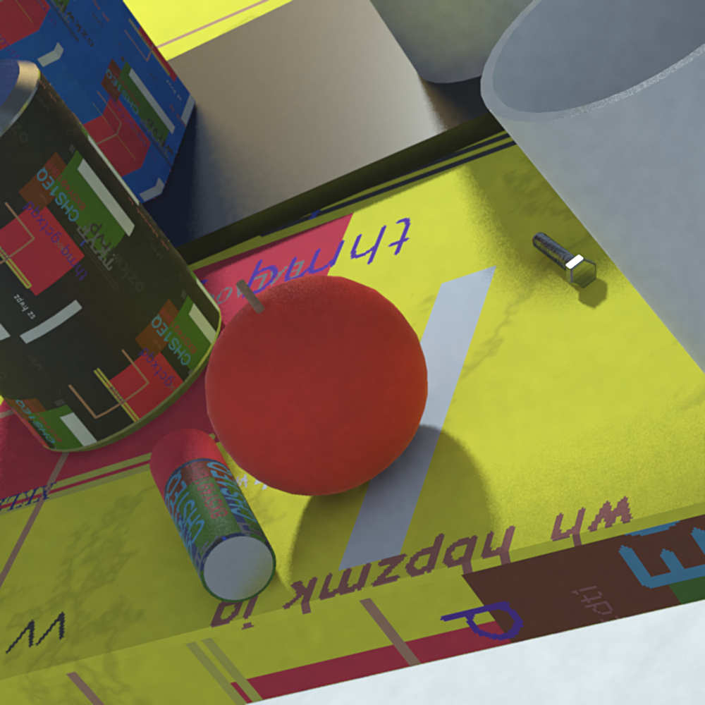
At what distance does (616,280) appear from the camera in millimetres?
622

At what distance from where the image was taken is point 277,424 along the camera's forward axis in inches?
22.96

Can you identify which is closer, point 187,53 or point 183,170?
point 183,170

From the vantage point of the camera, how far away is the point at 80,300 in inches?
27.06

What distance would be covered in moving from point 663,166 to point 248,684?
0.22m

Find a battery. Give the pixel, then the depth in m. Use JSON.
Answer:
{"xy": [212, 516], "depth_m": 0.603}

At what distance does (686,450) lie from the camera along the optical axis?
544 mm

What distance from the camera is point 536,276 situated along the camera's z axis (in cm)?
64.8

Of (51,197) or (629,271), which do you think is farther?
(51,197)

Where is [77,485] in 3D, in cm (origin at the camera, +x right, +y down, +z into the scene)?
(-8.7, 4.2, 70.8)

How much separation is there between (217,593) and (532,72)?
0.17 metres

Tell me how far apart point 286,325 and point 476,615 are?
90mm

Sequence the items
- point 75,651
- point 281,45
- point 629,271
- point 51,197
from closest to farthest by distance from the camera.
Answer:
point 629,271 → point 75,651 → point 51,197 → point 281,45

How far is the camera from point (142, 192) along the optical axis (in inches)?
32.55

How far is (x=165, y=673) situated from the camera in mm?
617

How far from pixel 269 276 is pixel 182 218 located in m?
0.07

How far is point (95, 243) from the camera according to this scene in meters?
0.69

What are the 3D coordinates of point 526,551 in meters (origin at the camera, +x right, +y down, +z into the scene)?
(0.043, 0.049, 0.550)
